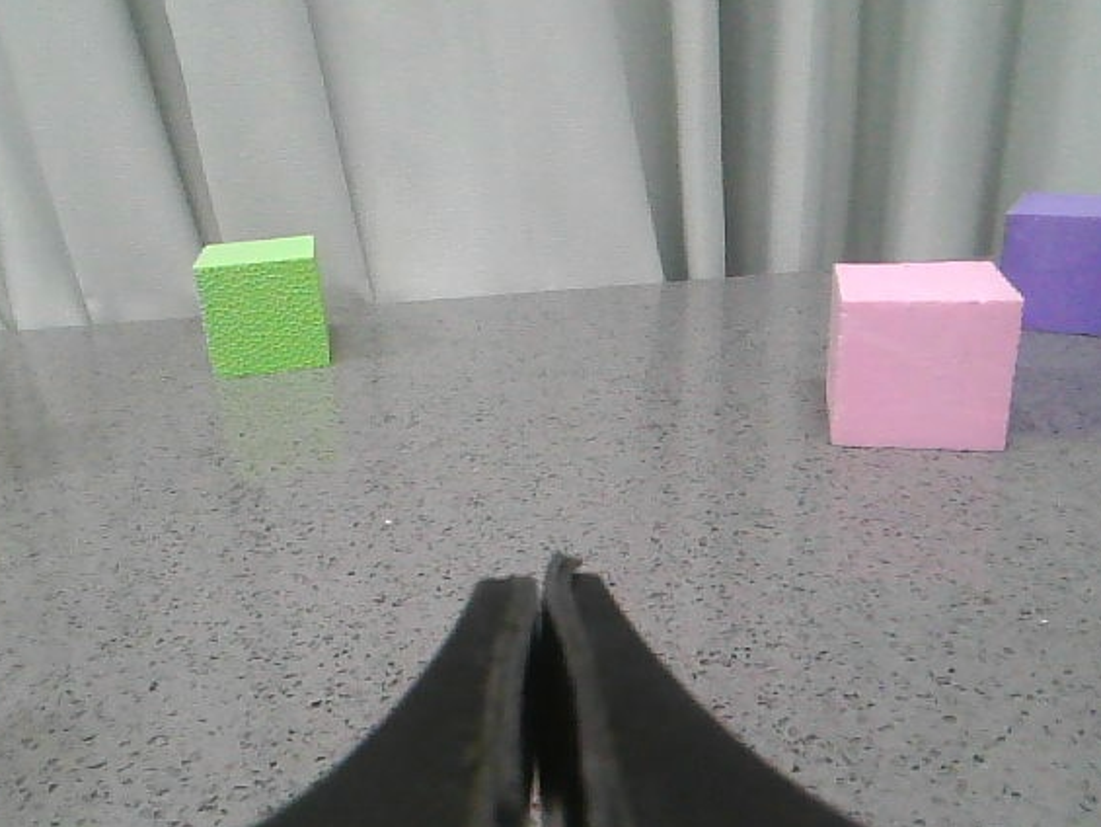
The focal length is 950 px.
The real width of the green cube at <265, 315> is roughly 6.0cm.
From the viewpoint of this photo, the green cube at <265, 315> is 49.9cm away.
